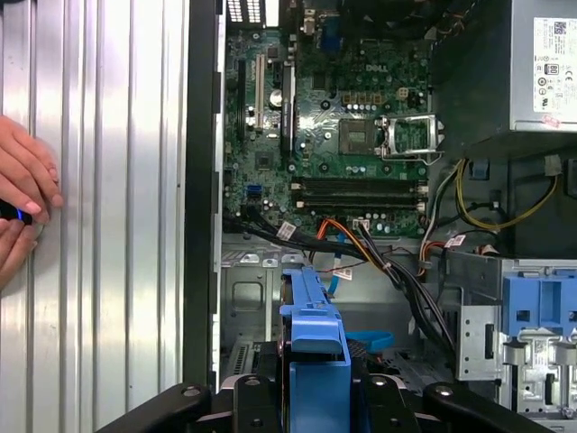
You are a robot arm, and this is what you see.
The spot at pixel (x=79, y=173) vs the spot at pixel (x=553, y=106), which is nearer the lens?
The spot at pixel (x=553, y=106).

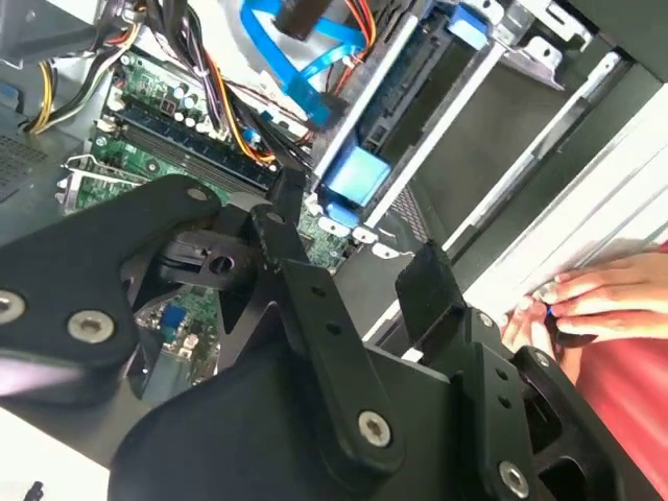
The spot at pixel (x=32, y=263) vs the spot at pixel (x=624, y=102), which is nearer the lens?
The spot at pixel (x=32, y=263).

